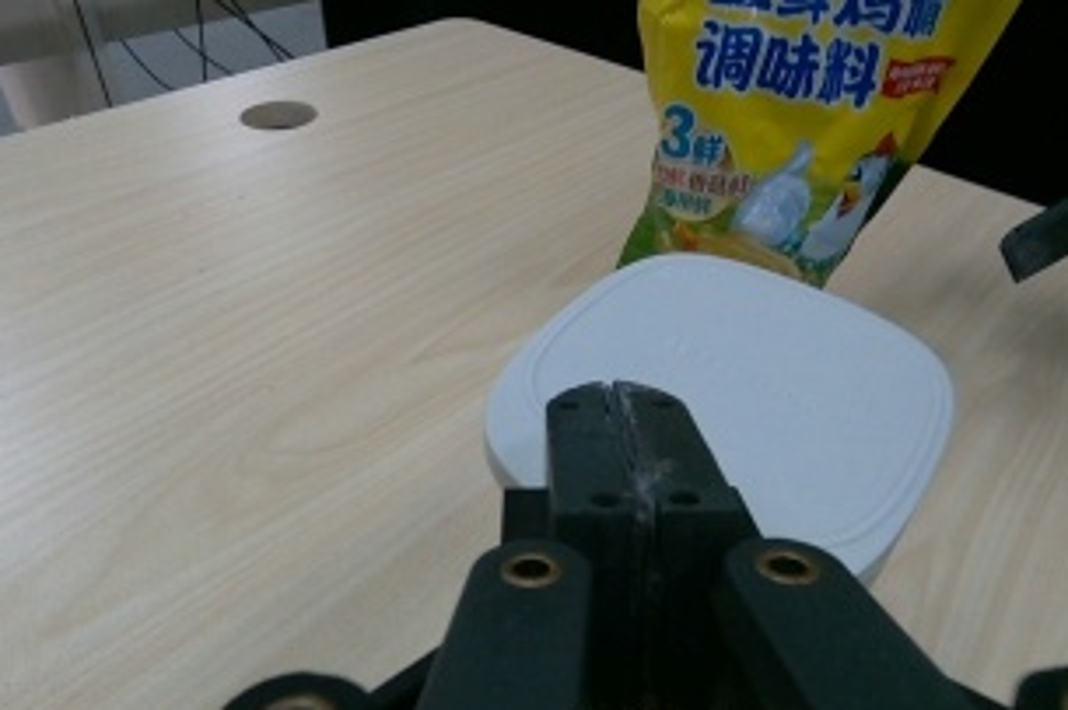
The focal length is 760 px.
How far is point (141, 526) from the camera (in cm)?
24.7
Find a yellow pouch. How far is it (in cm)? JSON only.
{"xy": [810, 68], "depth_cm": 26.2}
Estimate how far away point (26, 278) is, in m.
0.34
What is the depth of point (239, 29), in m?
1.70
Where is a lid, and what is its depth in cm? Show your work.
Position in the image: (810, 386)
Edge pixels: (524, 348), (941, 456)
Size in pixels = √((941 − 524)² + (456 − 348)²) = 431 px
Physical size ≈ 8.3 cm
Distance = focal length × physical size ÷ size in pixels = 760 × 8.3 ÷ 431 = 14.6 cm
